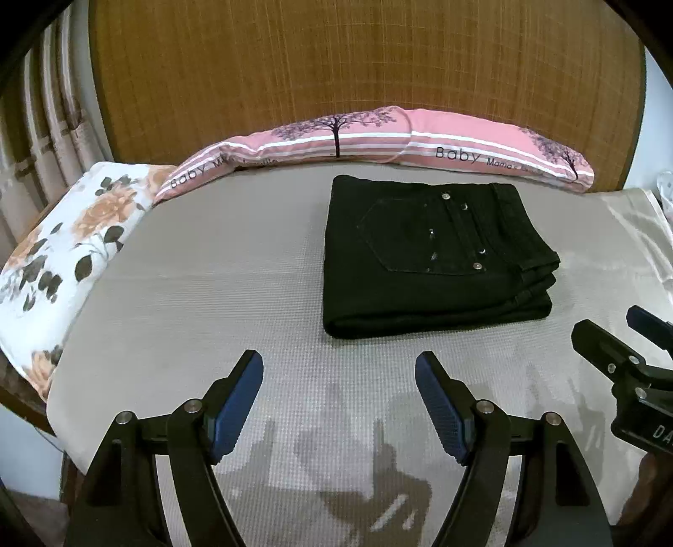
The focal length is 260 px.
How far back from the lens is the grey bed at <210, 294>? Approximately 0.281m.
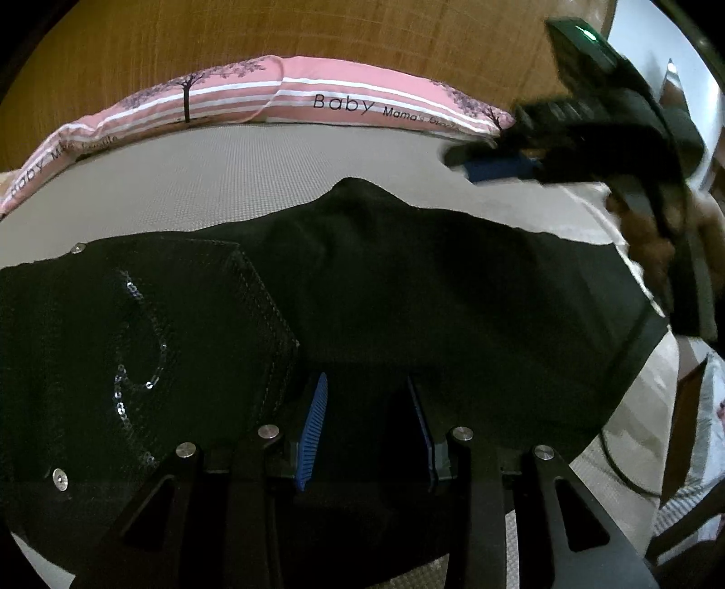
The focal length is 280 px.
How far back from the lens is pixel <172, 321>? Approximately 0.105m.
